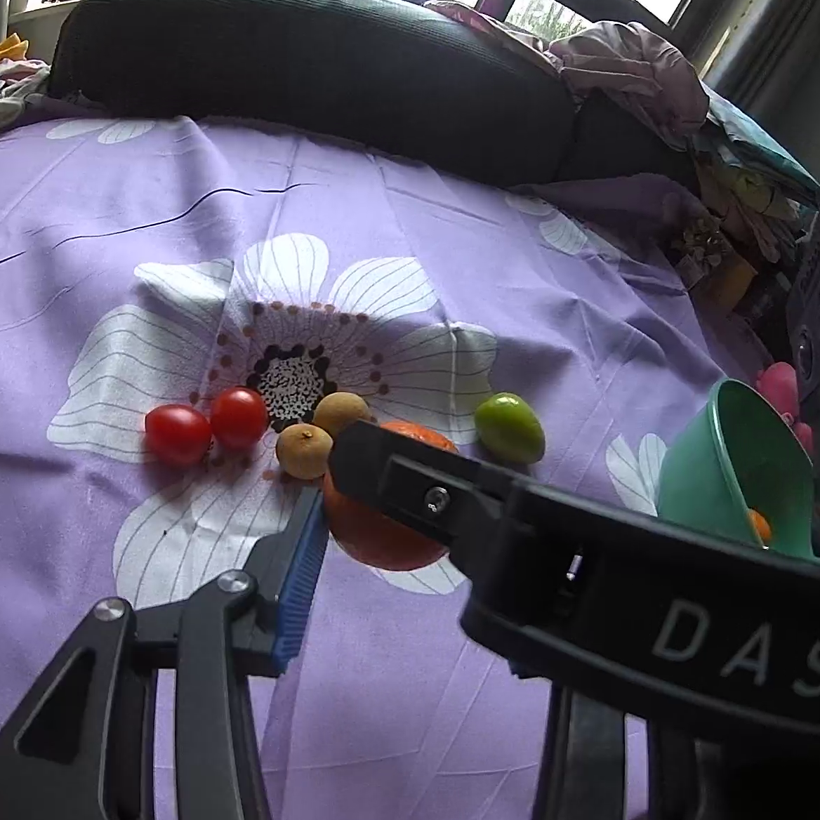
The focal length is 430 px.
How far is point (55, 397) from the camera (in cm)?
14.8
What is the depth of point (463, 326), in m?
0.250
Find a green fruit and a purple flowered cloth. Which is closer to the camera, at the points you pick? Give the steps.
Green fruit: pixel (510, 429), depth ≈ 22.4 cm
Purple flowered cloth: pixel (96, 274), depth ≈ 18.9 cm
Compare the depths: 18.9 < 22.4
Closer: purple flowered cloth
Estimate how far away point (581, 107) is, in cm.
49.9
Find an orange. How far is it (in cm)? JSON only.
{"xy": [369, 536], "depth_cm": 10.4}
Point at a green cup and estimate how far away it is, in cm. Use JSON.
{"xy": [744, 438], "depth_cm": 28.7}
